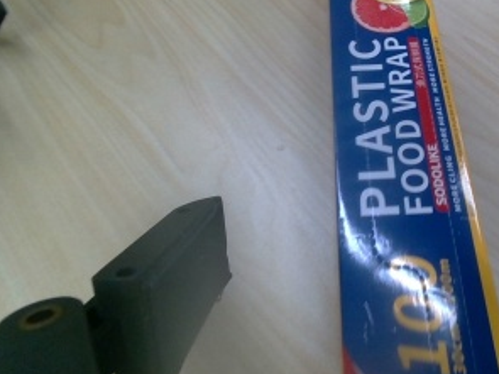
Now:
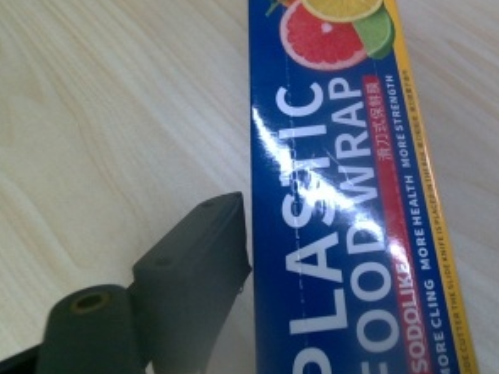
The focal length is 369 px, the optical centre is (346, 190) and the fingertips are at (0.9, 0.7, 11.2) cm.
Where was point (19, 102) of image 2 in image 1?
[137, 58]
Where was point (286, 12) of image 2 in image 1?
out of view
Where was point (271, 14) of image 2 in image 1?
out of view
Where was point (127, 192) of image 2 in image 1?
[218, 124]
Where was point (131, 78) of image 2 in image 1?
[221, 47]
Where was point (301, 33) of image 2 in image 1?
[366, 9]
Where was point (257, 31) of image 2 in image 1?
[335, 5]
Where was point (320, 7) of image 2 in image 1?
out of view
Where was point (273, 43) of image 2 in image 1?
[346, 13]
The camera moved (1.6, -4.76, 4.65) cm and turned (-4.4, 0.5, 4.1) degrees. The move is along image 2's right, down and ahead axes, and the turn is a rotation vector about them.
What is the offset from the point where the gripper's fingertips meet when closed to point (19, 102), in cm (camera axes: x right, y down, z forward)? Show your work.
In image 1: (137, 58)
Lens distortion: small
Corrected for the turn = (137, 58) rotated by (4.4, -0.5, -4.1) degrees = (116, 40)
Disparity in x = 116 - 19 = 97 px
Pixels from centre = 116 - 346 = -230 px
Depth = (focal length · move right - pixels from centre · move ahead) / disparity = (369 · 1.6 - (-230) · 4.65) / 97 = (590.4 - (-1069.5)) / 97 = 1659.9 / 97 = 17.1 cm
Right of the camera = (x - centre x) · depth / focal length = (19 - 346) · 17.1 / 369 = -15.2 cm
Down from the camera = (y - centre y) · depth / focal length = (102 - 190) · 17.1 / 369 = -4.1 cm
Offset = (right, down, depth) - fingertips = (-15.2, -4.1, 17.1) - (0.9, 0.7, 11.2) = (-16.1, -4.8, 5.9) cm
If I closed now, would that point be between the fingertips? no
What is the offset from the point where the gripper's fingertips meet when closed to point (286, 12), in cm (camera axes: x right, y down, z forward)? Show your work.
In image 1: out of view, so can't triangulate
Depth ≈ 12.2 cm
Right of the camera = (x - centre x) · depth / focal length = (286 - 346) · 12.2 / 369 = -2.0 cm
Down from the camera = (y - centre y) · depth / focal length = (12 - 190) · 12.2 / 369 = -5.9 cm
Offset = (right, down, depth) - fingertips = (-2.0, -5.9, 12.2) - (0.9, 0.7, 11.2) = (-2.9, -6.6, 1.0) cm
If I closed now, would that point be between the fingertips? no
